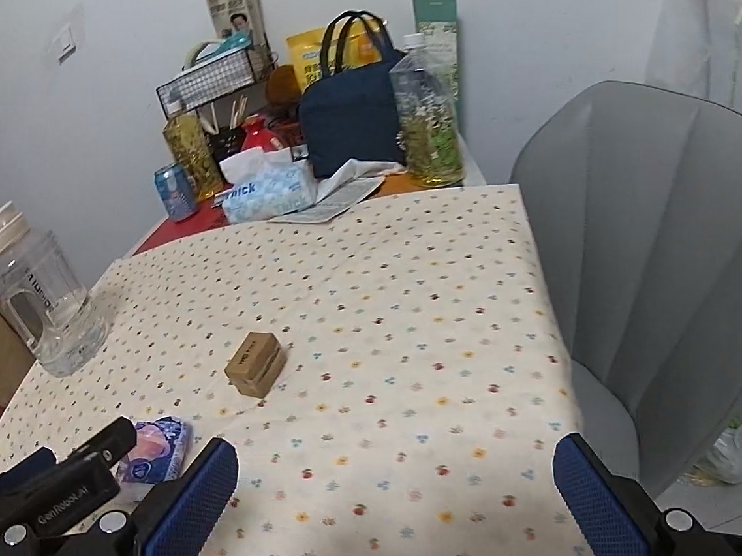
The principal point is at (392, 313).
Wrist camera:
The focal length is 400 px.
**Suppose the camera sits at the origin with axes x right, y down, z forward. Where, in centimeters, is the tissue pack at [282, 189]?**
[-16.4, -19.9, 55.9]

